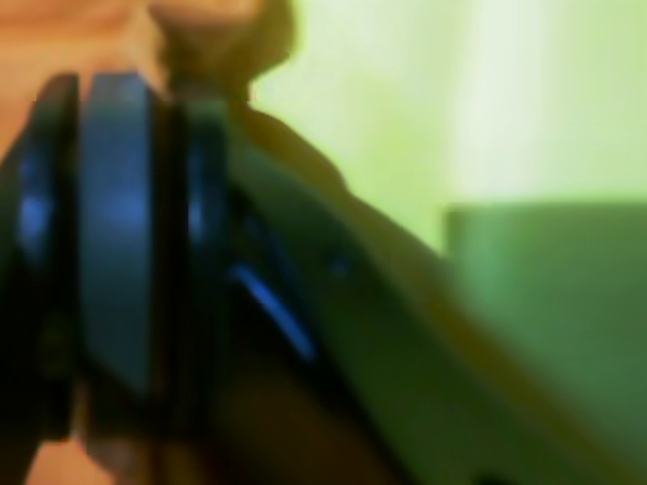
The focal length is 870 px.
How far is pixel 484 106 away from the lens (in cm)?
13.8

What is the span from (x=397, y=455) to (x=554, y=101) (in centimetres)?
8.6

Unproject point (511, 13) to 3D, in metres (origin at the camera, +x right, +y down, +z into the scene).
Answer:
(0.028, -0.035, 0.138)

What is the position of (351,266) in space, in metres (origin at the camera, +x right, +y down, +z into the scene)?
(0.002, 0.002, 0.087)

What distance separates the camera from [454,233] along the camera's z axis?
138 millimetres

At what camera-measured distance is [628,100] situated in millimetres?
140

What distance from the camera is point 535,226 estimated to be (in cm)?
13.9

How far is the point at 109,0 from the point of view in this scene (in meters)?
0.122

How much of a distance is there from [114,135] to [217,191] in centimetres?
1.3

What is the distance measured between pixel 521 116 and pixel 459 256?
0.076ft

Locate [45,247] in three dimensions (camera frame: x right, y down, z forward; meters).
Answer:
(-0.028, 0.001, 0.085)

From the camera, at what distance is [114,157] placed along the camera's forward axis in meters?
0.088

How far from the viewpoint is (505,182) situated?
5.44 inches

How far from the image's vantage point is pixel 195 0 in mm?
125

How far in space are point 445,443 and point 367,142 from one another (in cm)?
7.5

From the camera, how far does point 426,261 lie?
0.137m
